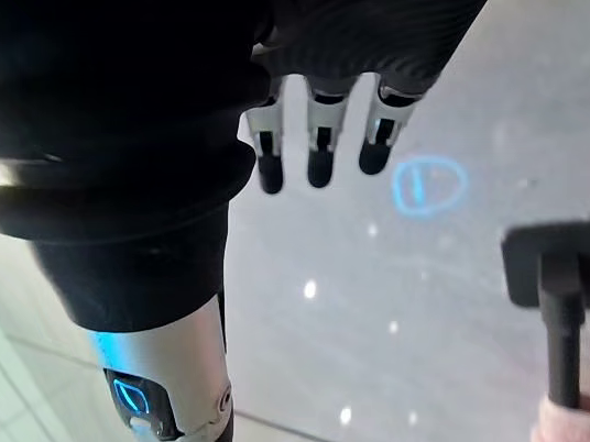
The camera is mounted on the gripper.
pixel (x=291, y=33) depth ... 67 mm
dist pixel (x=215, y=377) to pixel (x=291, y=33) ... 85 mm
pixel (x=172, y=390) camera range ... 81 mm
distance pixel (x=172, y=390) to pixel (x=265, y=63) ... 82 mm
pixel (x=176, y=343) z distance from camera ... 74 mm
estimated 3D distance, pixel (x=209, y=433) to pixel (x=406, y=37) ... 115 mm
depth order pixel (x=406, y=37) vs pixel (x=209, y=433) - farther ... Pixel (x=209, y=433)
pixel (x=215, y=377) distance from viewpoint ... 88 mm
